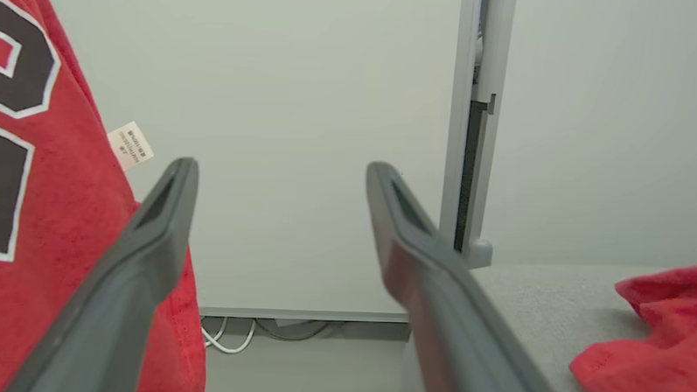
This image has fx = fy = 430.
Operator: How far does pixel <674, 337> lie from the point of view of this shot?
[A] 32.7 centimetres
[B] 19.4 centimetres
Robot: A
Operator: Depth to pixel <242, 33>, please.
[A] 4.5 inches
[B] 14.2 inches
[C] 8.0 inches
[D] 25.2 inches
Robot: D
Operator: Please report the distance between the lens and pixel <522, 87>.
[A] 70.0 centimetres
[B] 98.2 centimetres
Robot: A
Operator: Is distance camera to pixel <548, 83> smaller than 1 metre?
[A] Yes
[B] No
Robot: A
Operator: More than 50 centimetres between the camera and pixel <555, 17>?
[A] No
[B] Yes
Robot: B
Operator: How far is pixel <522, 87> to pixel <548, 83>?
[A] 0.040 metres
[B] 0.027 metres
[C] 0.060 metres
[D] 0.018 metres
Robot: A
